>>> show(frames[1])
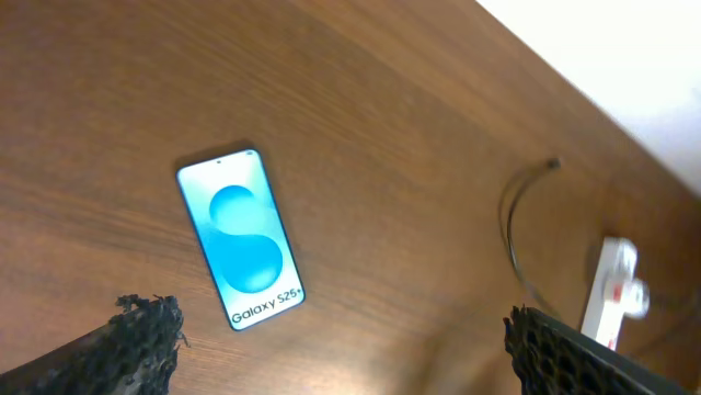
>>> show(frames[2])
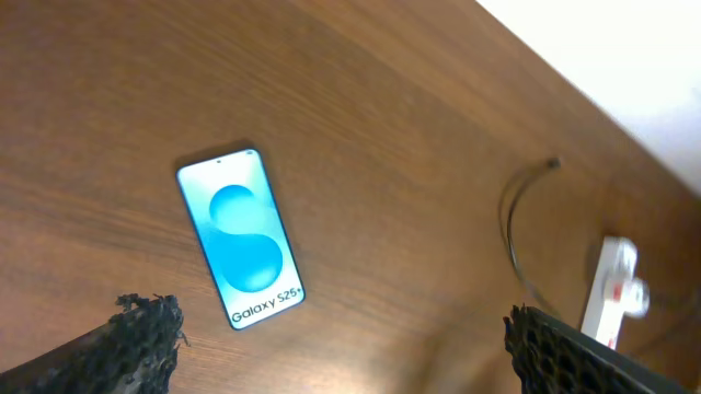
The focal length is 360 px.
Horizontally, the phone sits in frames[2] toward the left.
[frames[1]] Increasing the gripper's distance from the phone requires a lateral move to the right.
